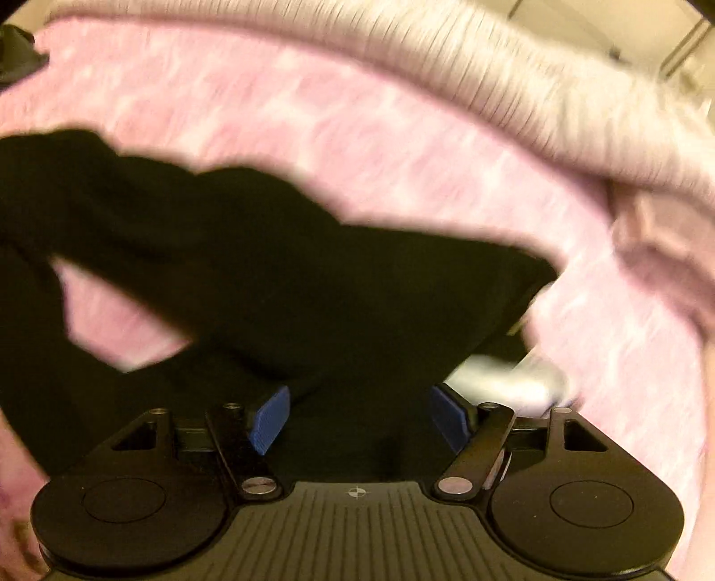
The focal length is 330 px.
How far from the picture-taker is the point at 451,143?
0.450 metres

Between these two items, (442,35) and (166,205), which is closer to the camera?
(166,205)

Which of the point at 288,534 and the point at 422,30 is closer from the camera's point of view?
the point at 288,534

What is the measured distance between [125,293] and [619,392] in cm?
63.8

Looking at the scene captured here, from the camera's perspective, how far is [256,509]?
0.052 meters

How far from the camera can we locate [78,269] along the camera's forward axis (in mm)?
252

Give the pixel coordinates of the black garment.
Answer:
(267, 277)

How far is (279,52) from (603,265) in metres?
0.683

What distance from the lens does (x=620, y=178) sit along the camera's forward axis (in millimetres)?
404

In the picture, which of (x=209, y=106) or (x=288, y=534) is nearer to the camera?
(x=288, y=534)

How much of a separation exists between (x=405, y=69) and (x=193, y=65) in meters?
0.355

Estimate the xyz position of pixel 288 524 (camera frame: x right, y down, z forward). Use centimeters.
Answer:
(-1.0, 3.8, 4.8)

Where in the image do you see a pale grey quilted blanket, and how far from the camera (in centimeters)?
(491, 90), 41.4 centimeters

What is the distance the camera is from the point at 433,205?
1.287 ft

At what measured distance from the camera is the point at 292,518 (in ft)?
0.165

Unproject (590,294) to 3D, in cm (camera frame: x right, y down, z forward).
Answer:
(37.3, -1.7, 41.6)

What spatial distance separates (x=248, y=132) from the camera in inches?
14.58

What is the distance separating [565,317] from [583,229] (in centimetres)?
20.6

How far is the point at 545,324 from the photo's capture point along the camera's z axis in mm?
368
